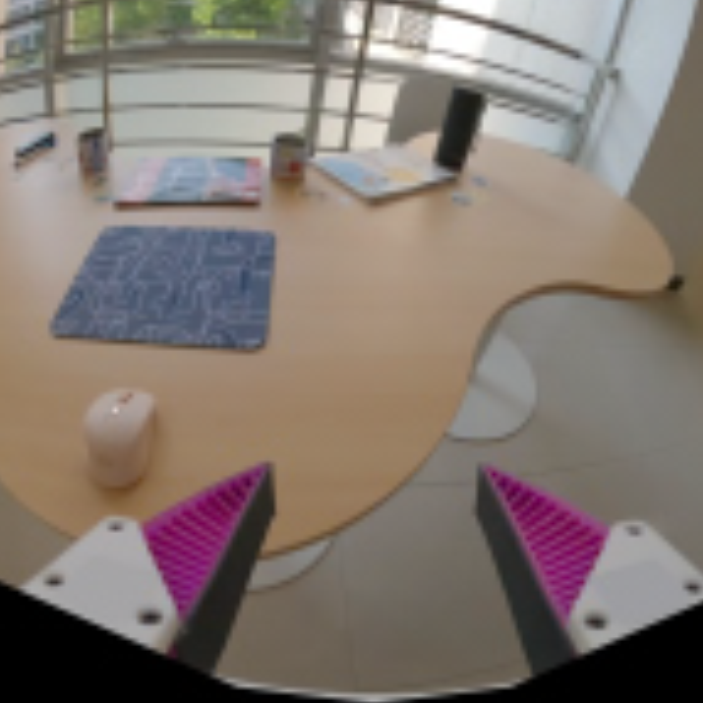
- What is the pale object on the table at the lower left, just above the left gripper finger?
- It is a computer mouse.
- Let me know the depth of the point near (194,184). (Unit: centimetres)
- Measured from the camera, the point near (194,184) is 74.0 centimeters away.
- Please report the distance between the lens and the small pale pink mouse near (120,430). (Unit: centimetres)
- In camera coordinates, the small pale pink mouse near (120,430) has a depth of 36.0 centimeters.
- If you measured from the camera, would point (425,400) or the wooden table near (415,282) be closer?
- Of point (425,400) and the wooden table near (415,282), the camera is closer to point (425,400).
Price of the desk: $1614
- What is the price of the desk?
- $1614
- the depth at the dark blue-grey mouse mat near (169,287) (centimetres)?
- The dark blue-grey mouse mat near (169,287) lies at roughly 55.0 centimeters from the camera.
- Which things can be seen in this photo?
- There is a wooden table with a mouse, a patterned blue mat, books or magazines, two can-like containers and a tall black object, plus a metal railing behind it and two gripper fingers in front.
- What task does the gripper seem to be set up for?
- Probably moving the mouse onto the mouse pad.
